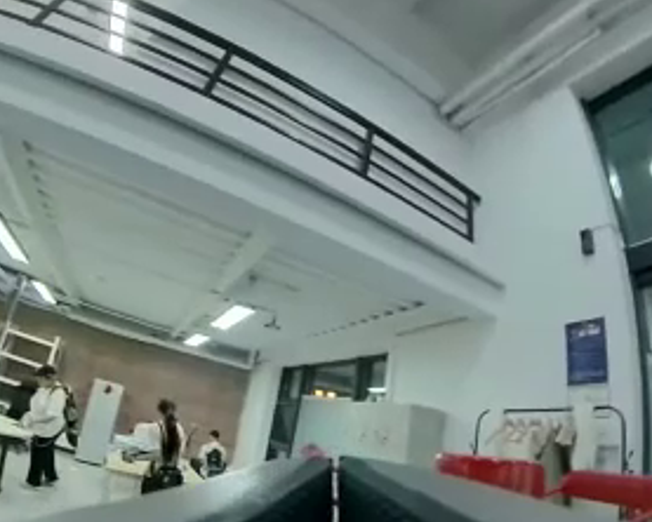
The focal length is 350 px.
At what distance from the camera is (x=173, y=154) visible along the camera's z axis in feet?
5.94

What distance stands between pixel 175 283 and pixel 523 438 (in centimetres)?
388.3

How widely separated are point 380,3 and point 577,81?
212.3 centimetres

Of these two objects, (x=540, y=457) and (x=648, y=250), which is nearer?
(x=540, y=457)

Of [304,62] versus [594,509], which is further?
[304,62]

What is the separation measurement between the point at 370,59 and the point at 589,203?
265.0cm

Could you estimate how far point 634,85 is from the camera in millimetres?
2646

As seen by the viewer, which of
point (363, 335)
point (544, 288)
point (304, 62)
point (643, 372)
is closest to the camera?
point (643, 372)

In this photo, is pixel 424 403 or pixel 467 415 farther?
pixel 424 403

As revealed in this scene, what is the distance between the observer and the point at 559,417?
6.233ft

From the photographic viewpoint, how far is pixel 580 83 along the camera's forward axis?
9.622 ft

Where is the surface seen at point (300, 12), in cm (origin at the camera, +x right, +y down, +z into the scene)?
(-27.3, -256.9, 331.7)

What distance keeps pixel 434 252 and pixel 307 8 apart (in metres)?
2.78

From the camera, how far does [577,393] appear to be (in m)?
2.01

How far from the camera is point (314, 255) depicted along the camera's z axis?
2375 millimetres

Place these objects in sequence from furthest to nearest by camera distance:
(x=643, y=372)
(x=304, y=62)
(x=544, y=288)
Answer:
1. (x=304, y=62)
2. (x=544, y=288)
3. (x=643, y=372)

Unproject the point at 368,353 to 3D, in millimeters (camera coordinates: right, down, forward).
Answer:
(518, 1132, 4223)

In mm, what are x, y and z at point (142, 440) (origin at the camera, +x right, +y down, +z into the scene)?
(-2602, 2494, 4335)

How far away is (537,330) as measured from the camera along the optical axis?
97.45 inches

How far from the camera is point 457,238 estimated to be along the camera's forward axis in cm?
270.2

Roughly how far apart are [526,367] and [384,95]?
115.50 inches

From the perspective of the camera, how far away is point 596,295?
7.091ft

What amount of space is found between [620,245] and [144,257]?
14.219 ft
